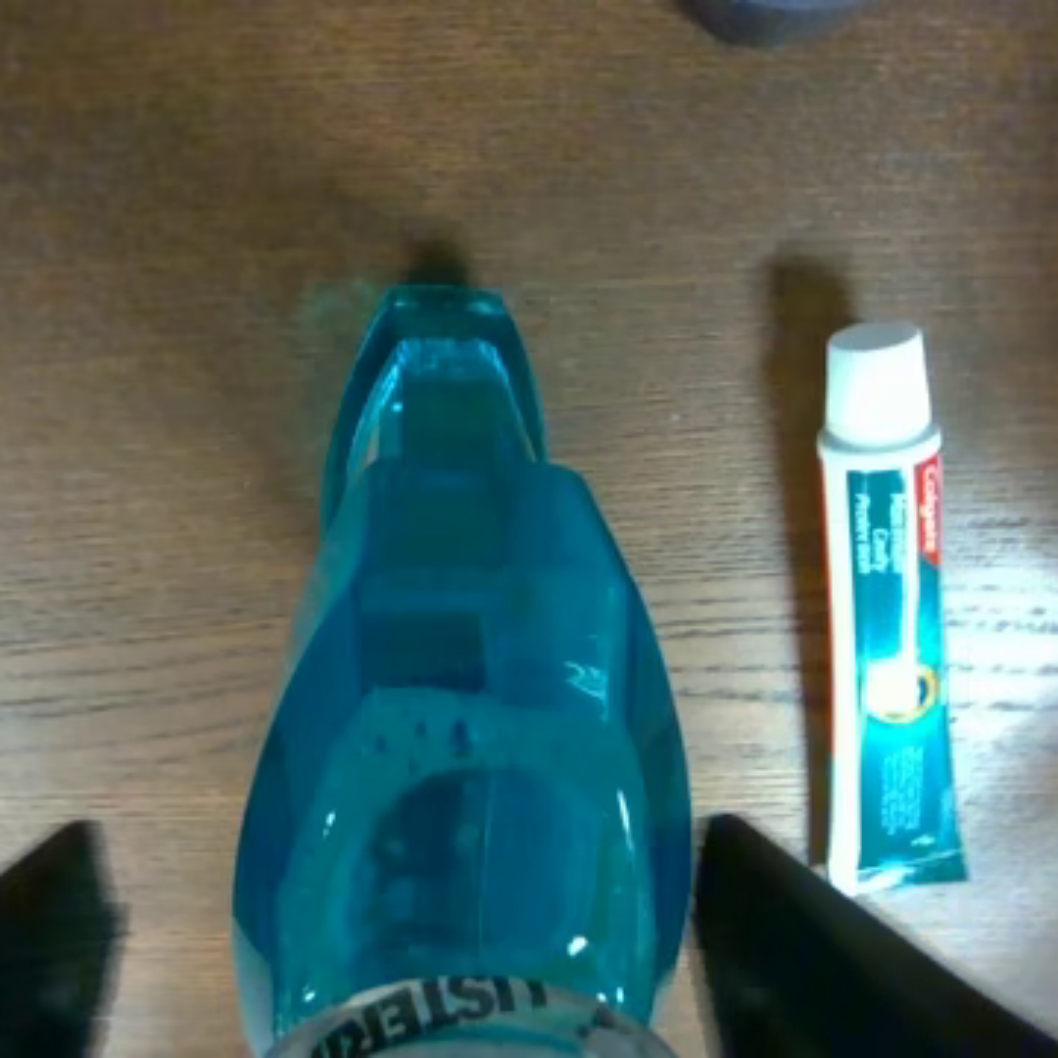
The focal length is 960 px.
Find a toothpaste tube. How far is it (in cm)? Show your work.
Location: (889, 648)
Edges: (830, 611), (941, 605)
Span in the image = √((941 − 830)² + (611 − 605)²) = 111 px
Physical span ≈ 2.1 cm
Distance = focal length × physical span ÷ span in the image = 960 × 2.1 ÷ 111 = 18.2 cm
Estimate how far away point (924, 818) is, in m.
0.221
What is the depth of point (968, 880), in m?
0.233
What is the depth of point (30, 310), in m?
0.186
